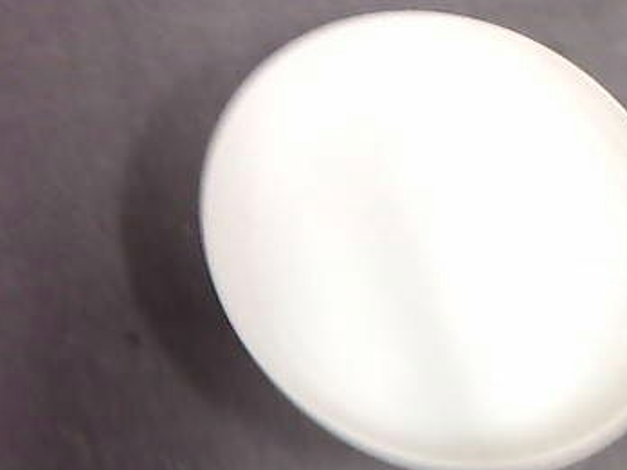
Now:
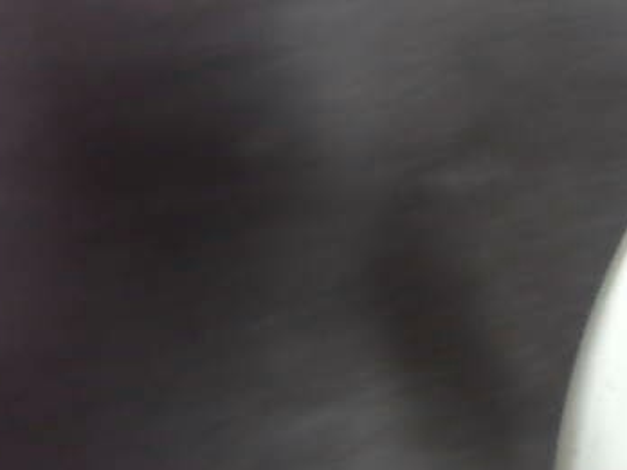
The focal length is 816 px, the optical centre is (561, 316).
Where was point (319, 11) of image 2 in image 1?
out of view
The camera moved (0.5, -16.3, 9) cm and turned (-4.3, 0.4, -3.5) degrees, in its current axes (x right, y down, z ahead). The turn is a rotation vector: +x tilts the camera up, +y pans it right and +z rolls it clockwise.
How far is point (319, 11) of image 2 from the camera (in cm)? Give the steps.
In image 1: out of view, so can't triangulate
Depth by eye ≈ 31.1 cm
